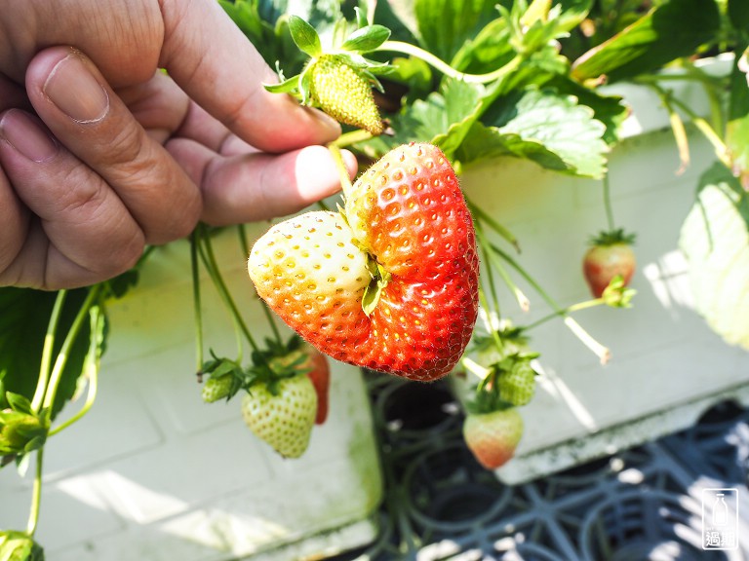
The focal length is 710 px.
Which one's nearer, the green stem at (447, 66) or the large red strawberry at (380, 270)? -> the large red strawberry
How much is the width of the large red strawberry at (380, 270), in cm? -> 4.7 cm
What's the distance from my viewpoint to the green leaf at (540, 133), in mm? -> 234 mm
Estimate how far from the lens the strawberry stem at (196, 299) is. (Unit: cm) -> 24.0 cm
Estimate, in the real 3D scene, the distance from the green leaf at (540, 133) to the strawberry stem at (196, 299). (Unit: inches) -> 5.0 in
